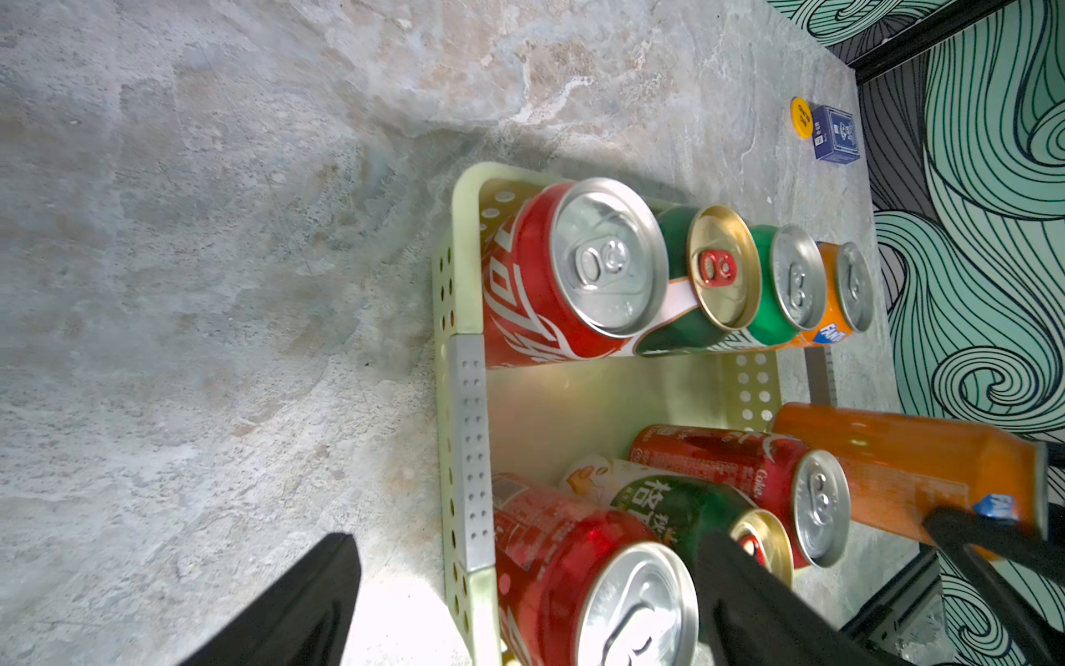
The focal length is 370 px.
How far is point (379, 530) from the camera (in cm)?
19.2
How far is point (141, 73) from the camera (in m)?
0.163
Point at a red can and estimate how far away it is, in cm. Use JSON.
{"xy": [793, 479], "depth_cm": 18.1}
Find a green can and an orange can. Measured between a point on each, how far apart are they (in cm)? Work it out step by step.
Green can: at (793, 303), depth: about 19.5 cm
Orange can: at (918, 463), depth: about 19.7 cm
Offset across the image: about 10.4 cm
Depth offset = 19.7 - 19.5 = 0.2 cm
Total distance = sqrt(offset across the image^2 + depth offset^2) = sqrt(10.4^2 + 0.2^2) = 10.4 cm
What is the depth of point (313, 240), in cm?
19.0
